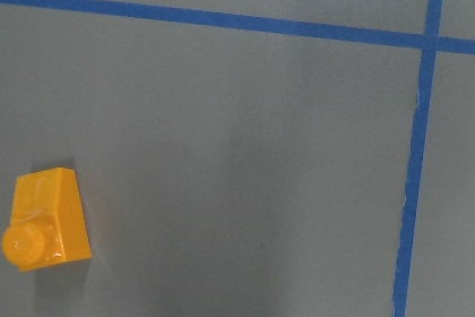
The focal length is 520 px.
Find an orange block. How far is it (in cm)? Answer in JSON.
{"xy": [44, 234], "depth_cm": 31.7}
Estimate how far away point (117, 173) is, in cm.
36.5
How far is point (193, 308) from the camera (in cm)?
36.1
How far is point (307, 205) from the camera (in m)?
0.361
